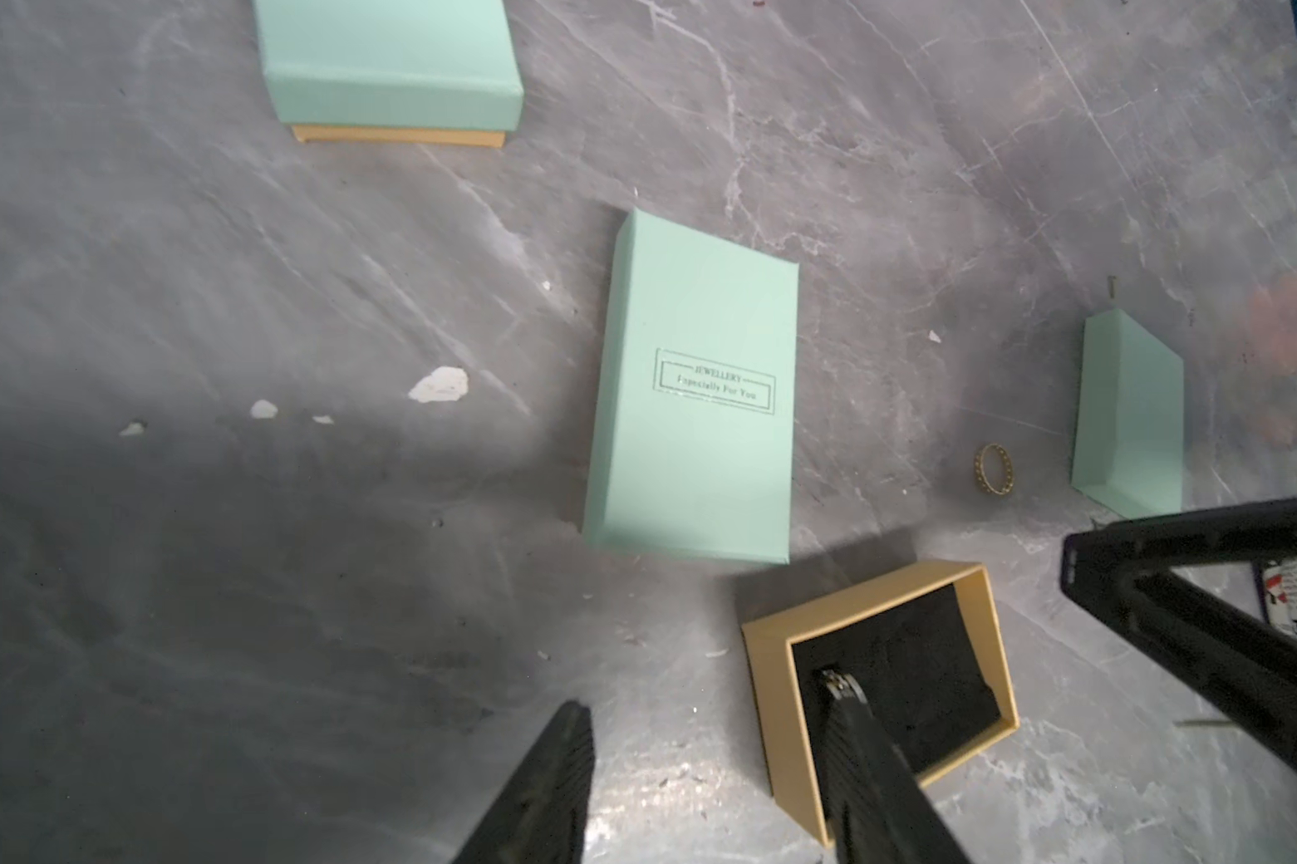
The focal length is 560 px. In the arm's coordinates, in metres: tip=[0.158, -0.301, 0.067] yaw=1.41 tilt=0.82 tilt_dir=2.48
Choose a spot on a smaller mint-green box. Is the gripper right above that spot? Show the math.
Smaller mint-green box: at (689, 481)
Spot straight below the gripper: (616, 665)
Error right in the image: about 0.007 m
Error up in the image: about 0.043 m
Image right, in the arm's axes = (cos(yaw), sin(yaw)) = (cos(1.41), sin(1.41)) = (0.160, 0.987)
Image up, in the arm's axes = (-sin(yaw), cos(yaw)) = (-0.987, 0.160)
Move = error right * image right + error up * image up = 0.007 * (0.160, 0.987) + 0.043 * (-0.987, 0.160) = (-0.041, 0.014) m
Goal = tip + move = (0.158, -0.301) + (-0.041, 0.014) = (0.117, -0.287) m
Length of the move = sqrt((-0.041)^2 + 0.014^2) = 0.043 m
Lined up (within 0.02 m)? 0.043 >= 0.02, so no
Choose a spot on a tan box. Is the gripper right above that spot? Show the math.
Tan box: at (866, 599)
Spot straight below the gripper: (616, 665)
Error right in the image: about 0.070 m
Error up in the image: about 0.014 m
Image right, in the arm's axes = (cos(yaw), sin(yaw)) = (cos(1.41), sin(1.41)) = (0.160, 0.987)
Image up, in the arm's axes = (-sin(yaw), cos(yaw)) = (-0.987, 0.160)
Move = error right * image right + error up * image up = 0.070 * (0.160, 0.987) + 0.014 * (-0.987, 0.160) = (-0.003, 0.071) m
Goal = tip + move = (0.158, -0.301) + (-0.003, 0.071) = (0.155, -0.230) m
Length of the move = sqrt((-0.003)^2 + 0.071^2) = 0.071 m
Lined up (within 0.02 m)? 0.071 >= 0.02, so no
